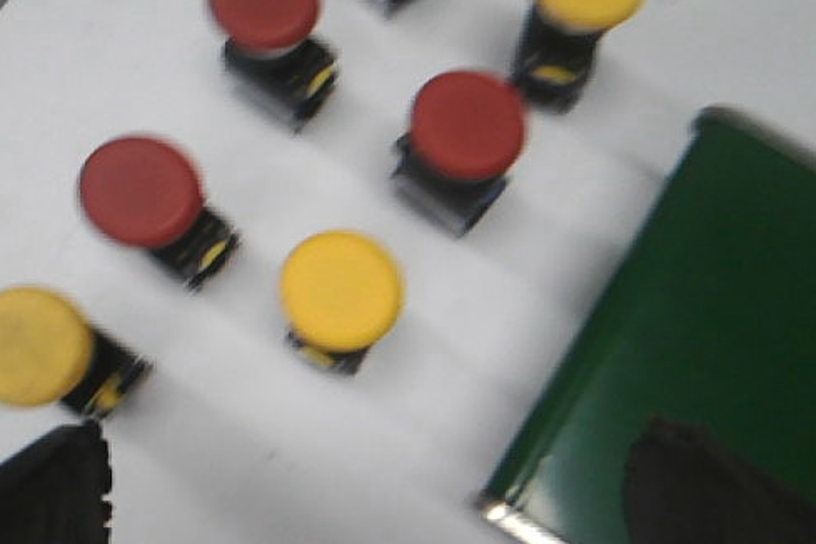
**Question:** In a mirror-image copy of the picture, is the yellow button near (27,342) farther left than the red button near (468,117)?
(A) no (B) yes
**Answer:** A

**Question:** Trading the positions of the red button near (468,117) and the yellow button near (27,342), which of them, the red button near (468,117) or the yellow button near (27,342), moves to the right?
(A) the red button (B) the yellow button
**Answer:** B

